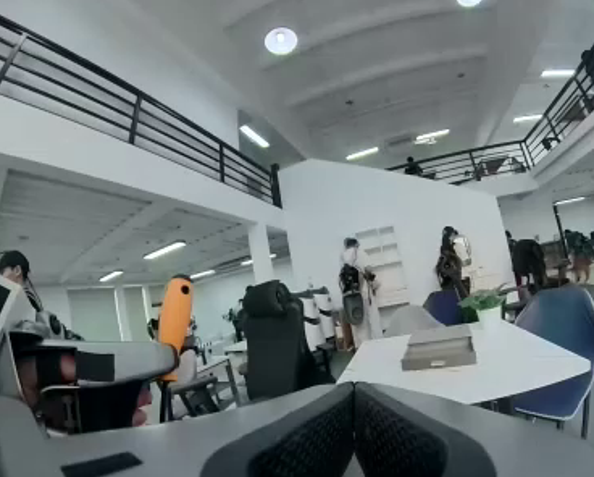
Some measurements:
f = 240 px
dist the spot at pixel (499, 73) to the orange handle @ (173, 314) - 23.8ft.
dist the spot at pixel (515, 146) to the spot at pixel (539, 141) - 2.6ft.
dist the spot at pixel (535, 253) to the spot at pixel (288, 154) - 21.3ft.
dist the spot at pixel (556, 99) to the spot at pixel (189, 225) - 23.0ft.
